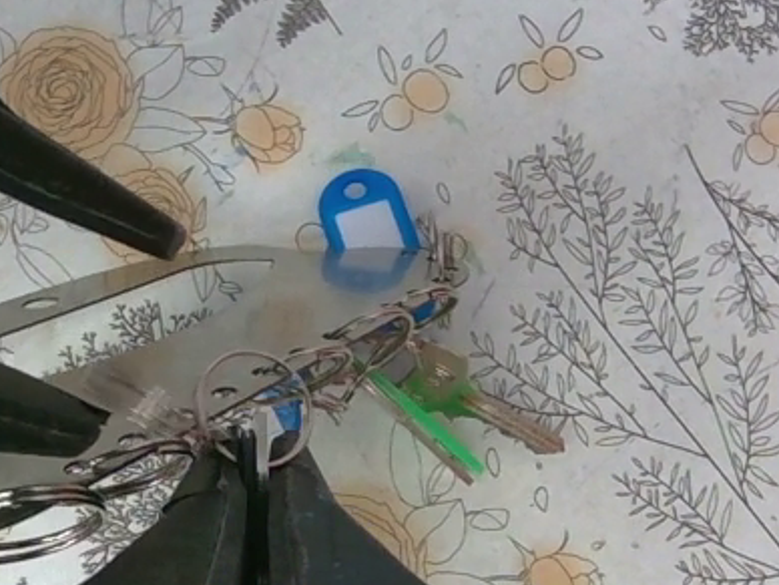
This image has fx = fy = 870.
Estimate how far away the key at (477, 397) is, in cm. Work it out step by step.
Physical span ≈ 4.1 cm
Edges: (417, 370), (559, 435)
Apparent span = √((559 - 417)² + (435 - 370)²) = 156 px
Distance = focal length × physical span / apparent span = 870 × 4.1 / 156 = 22.9 cm
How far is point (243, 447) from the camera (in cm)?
13.2
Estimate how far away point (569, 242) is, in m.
0.230
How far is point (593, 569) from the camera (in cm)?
22.2
